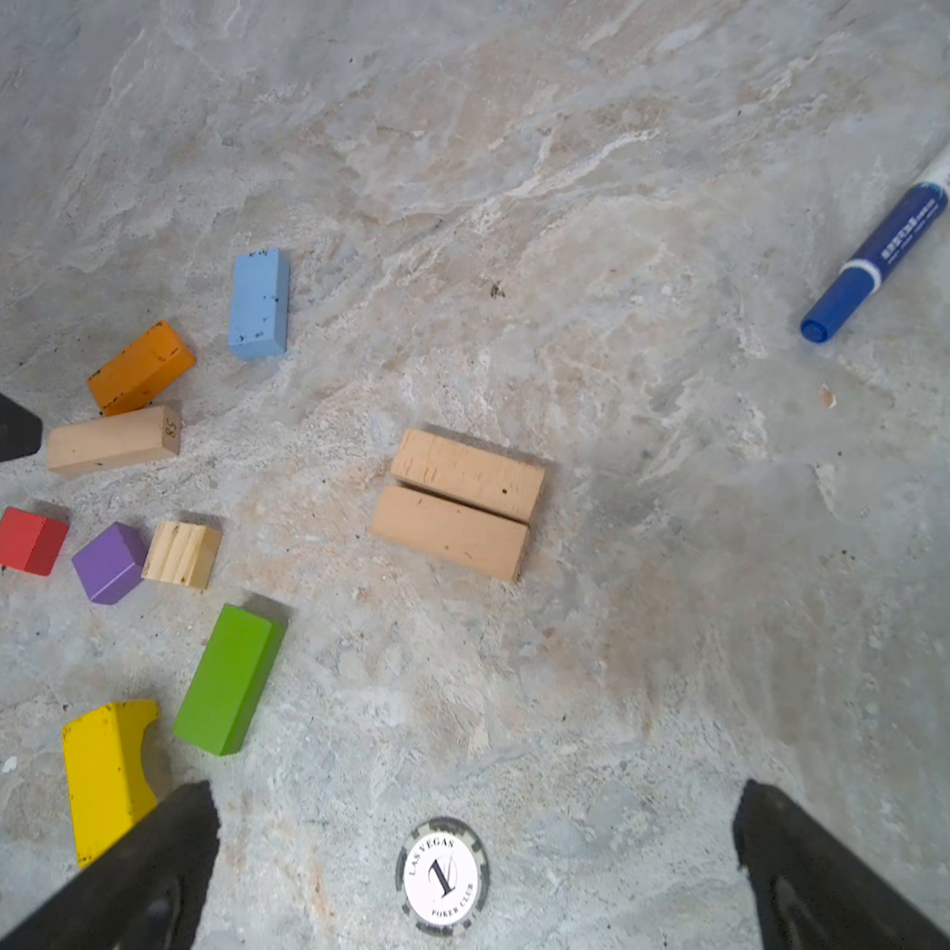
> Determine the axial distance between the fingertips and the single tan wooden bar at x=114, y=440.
23.1 cm
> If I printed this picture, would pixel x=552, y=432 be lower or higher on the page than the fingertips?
Higher
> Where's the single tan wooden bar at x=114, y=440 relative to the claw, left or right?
Left
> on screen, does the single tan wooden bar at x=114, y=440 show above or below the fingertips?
Above
